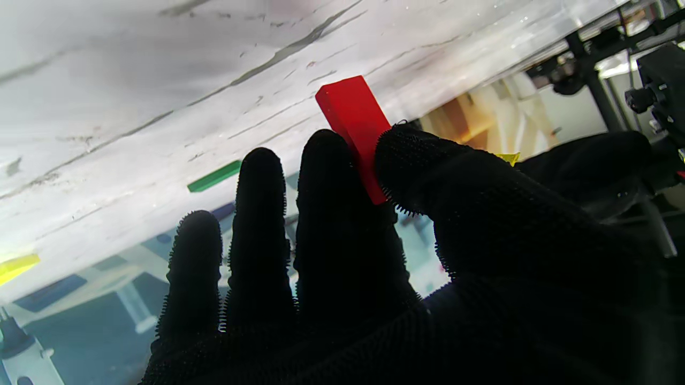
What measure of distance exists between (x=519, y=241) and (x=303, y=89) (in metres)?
0.111

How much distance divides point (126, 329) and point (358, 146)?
2.075ft

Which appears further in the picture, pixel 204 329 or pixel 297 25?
pixel 204 329

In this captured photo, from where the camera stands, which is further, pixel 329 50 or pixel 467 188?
pixel 329 50

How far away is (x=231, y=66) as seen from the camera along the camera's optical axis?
0.086 meters

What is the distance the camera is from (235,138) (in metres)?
0.161

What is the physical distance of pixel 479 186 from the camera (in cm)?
6.7

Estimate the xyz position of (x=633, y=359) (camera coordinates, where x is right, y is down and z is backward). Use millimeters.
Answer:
(47, 26, -44)

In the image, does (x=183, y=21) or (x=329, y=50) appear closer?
(x=183, y=21)

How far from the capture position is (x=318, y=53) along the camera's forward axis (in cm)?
10.6

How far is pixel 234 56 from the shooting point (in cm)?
8.2

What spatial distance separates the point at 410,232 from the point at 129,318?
891mm

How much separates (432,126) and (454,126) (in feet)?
0.621

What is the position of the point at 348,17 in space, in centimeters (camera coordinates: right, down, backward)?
(0.5, -5.5, -9.2)

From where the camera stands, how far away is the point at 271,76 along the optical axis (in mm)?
106

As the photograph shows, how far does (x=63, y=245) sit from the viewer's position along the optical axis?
0.664ft

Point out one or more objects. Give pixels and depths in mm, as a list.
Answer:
- red domino (353, 117): 107 mm

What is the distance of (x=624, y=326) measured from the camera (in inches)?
1.83
